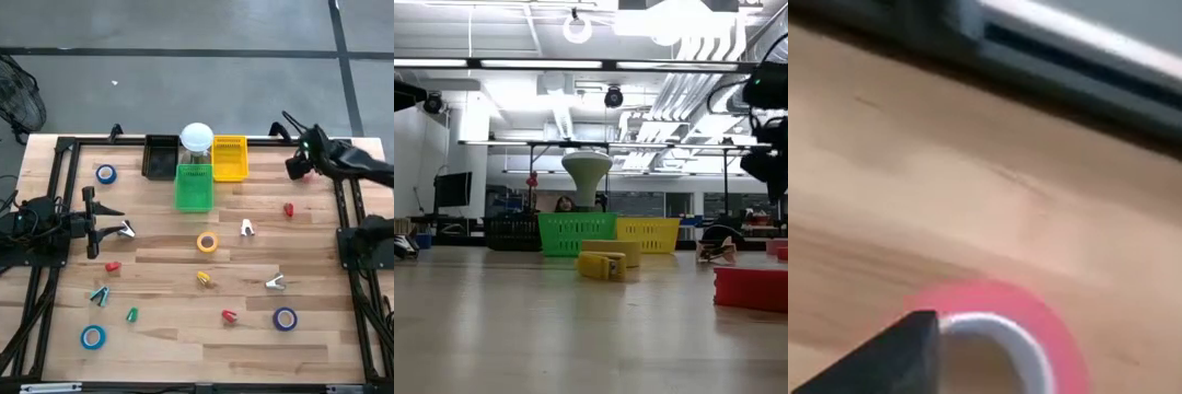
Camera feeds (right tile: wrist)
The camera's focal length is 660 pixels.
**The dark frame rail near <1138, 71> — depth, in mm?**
Looks like 216 mm.

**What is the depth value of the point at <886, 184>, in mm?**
The camera is 206 mm from the point at <886, 184>.

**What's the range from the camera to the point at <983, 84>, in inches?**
That's 9 in.

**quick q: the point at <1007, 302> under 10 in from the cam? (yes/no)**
yes

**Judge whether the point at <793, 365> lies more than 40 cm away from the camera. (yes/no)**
no

